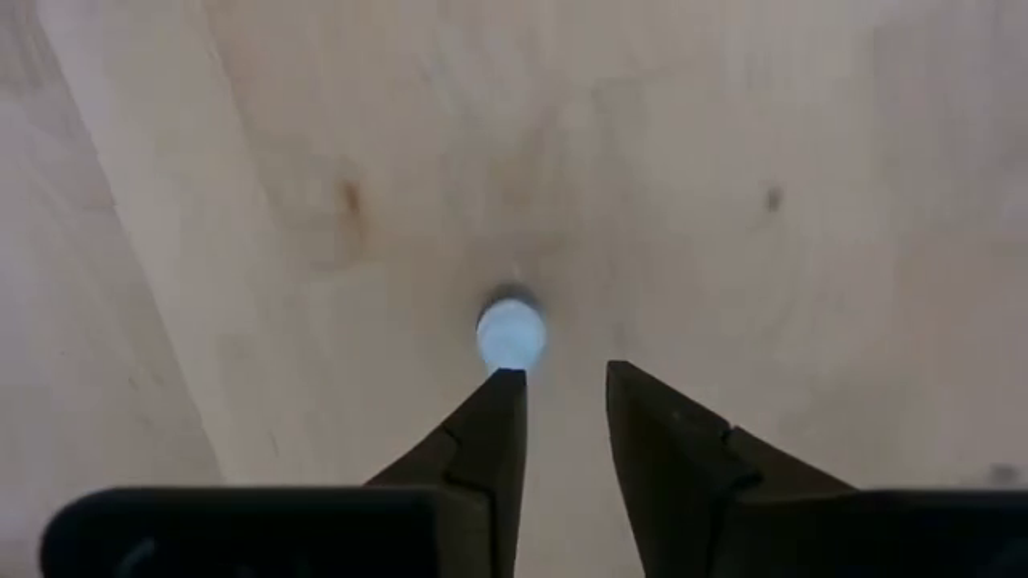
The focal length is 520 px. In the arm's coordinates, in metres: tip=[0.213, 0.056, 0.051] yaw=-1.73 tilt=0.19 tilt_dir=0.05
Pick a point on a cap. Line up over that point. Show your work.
Cap: at (513, 334)
Going straight down, the gripper lands at: (557, 322)
Offset right in the image: about -0.013 m
Offset up in the image: about 0.001 m
Image right, in the arm's axes = (cos(yaw), sin(yaw)) = (cos(-1.73), sin(-1.73)) = (-0.159, -0.987)
Image up, in the arm's axes = (-sin(yaw), cos(yaw)) = (0.987, -0.159)
Move = offset right * image right + offset up * image up = -0.013 * (-0.159, -0.987) + 0.001 * (0.987, -0.159) = (0.003, 0.013) m
Goal = tip + move = (0.213, 0.056) + (0.003, 0.013) = (0.216, 0.069) m
Length of the move = sqrt(0.003^2 + 0.013^2) = 0.013 m
Lined up before moving (within 0.02 m)? 0.013 < 0.02, so yes
